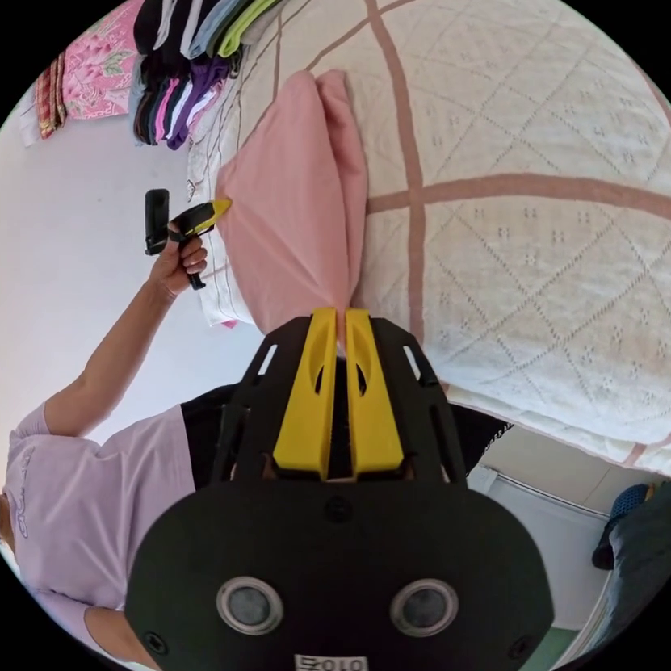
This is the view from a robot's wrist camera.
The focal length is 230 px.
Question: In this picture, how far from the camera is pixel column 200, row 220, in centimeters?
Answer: Approx. 26.9 cm.

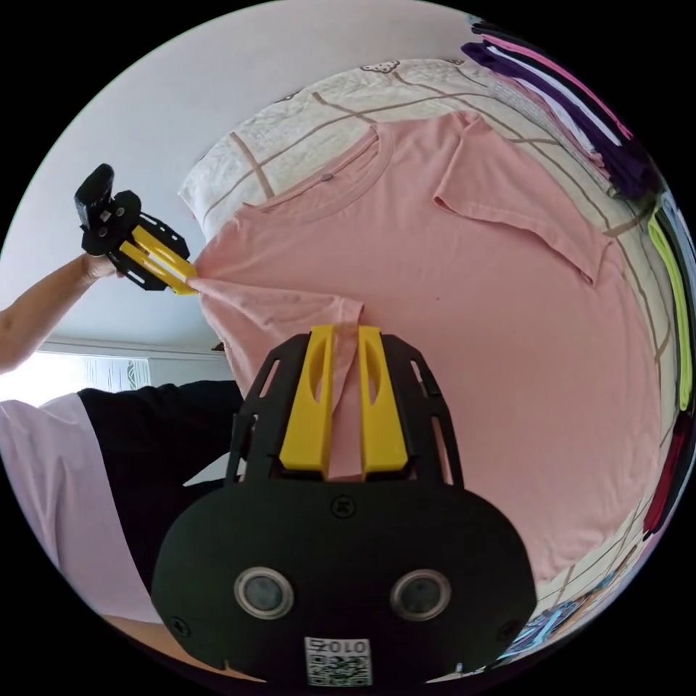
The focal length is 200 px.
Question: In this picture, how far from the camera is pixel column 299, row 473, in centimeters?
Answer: Approx. 5.9 cm.

